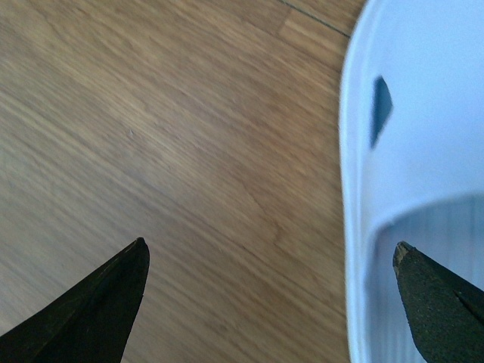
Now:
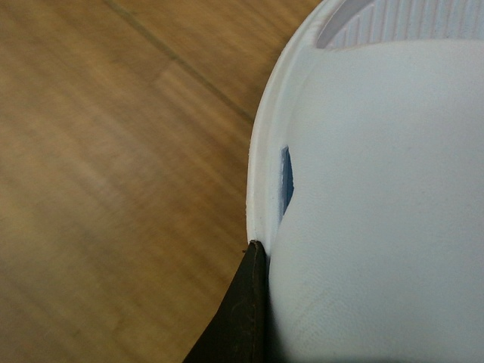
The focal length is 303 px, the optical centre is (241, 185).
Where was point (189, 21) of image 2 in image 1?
out of view
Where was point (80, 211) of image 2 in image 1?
[232, 149]
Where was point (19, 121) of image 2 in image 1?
[173, 87]
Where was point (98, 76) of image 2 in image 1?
[230, 38]
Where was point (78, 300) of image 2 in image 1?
[241, 221]
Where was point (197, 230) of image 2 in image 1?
[333, 148]
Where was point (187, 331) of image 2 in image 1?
[335, 233]
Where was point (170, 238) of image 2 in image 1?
[310, 159]
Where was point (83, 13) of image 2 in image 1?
out of view
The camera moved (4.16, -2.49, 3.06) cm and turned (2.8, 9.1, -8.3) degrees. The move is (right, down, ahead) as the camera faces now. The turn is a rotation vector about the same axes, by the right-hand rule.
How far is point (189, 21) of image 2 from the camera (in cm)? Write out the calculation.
Match in image 1: out of view, so can't triangulate
Estimated depth ≈ 12.8 cm
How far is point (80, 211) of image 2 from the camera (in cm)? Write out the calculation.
Match in image 1: (232, 149)
Lens distortion: small
With the camera's turn undone = (232, 149) rotated by (-2.8, -9.1, 8.3) degrees = (188, 159)
Shift in x = 188 - 80 = 108 px
Pixels from centre = 188 - 241 = -53 px
Depth = (focal length · move right - pixels from centre · move ahead) / shift = (303 · 4.16 - (-53) · 3.06) / 108 = (1260.48 - (-162.18)) / 108 = 1422.66 / 108 = 13.2 cm
